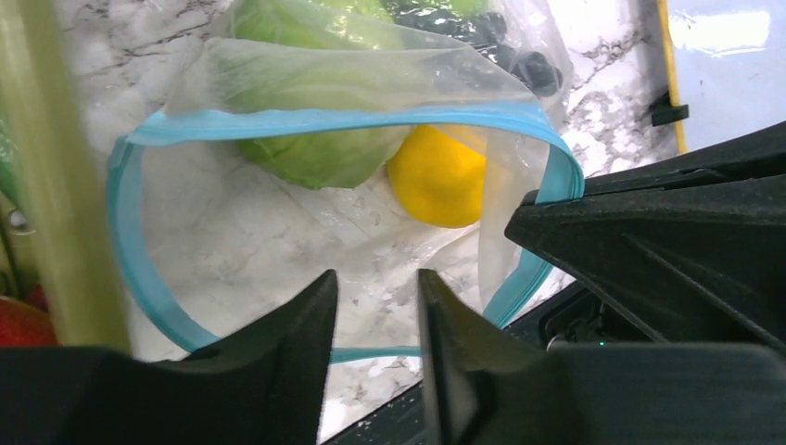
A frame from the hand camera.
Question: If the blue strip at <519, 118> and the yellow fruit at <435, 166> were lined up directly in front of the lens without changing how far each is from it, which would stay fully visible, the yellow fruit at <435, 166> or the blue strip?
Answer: the blue strip

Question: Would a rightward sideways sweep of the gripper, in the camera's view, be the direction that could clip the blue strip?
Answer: yes

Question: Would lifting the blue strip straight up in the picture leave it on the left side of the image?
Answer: no

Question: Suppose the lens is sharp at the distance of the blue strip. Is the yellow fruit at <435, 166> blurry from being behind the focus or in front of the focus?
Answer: behind the focus

